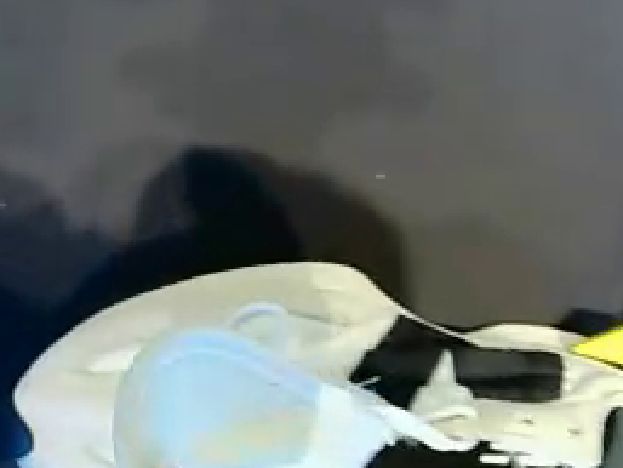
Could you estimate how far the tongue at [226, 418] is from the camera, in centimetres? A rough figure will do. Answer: 12 centimetres
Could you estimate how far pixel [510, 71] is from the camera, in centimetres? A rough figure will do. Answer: 25 centimetres
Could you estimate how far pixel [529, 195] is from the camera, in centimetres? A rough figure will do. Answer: 25 centimetres
